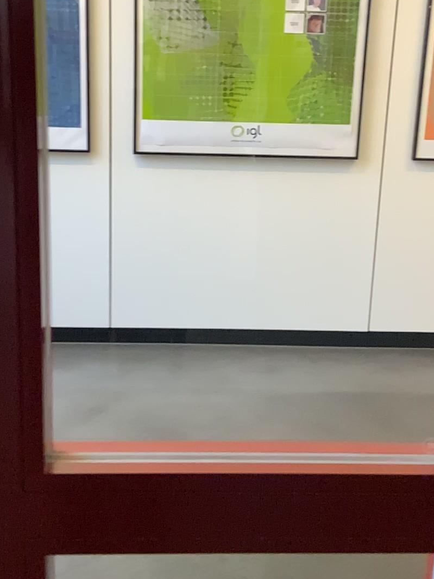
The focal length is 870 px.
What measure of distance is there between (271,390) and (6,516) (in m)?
2.59

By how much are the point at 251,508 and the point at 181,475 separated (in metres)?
0.08

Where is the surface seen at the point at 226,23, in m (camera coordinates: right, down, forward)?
(0.04, -1.03, 3.28)

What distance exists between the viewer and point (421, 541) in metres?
0.90

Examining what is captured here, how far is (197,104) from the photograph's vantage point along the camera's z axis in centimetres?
336

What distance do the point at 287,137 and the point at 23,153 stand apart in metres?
2.76

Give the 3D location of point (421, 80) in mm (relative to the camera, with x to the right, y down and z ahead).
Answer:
(824, -837, 3404)

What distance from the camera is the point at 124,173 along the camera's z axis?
133 inches

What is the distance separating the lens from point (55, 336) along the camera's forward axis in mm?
3592

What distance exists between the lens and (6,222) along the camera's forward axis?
30.3 inches

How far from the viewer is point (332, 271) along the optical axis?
12.1 feet

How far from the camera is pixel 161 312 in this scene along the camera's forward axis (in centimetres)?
371

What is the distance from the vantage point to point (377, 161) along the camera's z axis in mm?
3518

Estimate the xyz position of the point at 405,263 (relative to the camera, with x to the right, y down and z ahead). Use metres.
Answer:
(0.81, -0.11, 3.70)

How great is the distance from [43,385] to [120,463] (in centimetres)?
80

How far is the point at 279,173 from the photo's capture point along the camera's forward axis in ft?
11.6
